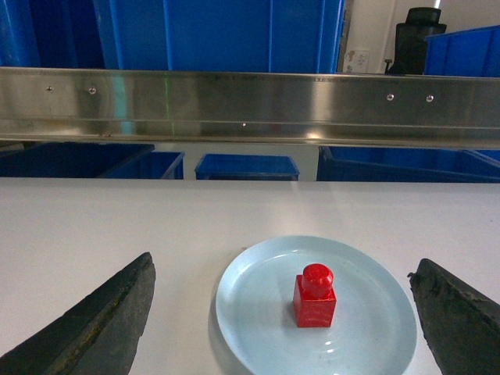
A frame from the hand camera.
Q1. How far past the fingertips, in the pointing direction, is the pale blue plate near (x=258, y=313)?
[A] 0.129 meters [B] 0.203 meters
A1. A

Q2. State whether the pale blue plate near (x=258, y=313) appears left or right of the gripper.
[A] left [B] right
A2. A

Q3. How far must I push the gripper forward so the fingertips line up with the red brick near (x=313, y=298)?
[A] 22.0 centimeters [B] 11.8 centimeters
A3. B

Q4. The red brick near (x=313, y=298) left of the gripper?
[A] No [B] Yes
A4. A

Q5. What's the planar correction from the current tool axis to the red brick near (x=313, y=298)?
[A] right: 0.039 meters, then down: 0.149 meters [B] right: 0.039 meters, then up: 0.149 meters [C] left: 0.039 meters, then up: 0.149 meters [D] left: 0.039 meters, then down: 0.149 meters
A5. A

